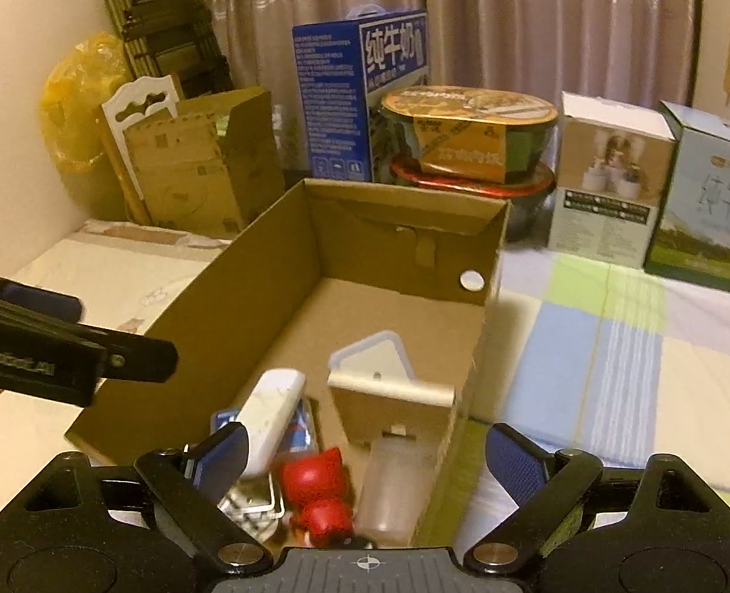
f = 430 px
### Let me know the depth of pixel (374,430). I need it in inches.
About 12.0 inches.

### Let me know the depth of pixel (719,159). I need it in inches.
About 13.4 inches.

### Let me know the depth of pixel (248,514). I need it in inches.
About 10.6 inches.

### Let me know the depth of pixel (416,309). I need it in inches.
About 18.0 inches.

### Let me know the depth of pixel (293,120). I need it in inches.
About 68.3 inches.

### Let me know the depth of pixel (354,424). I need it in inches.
About 12.0 inches.

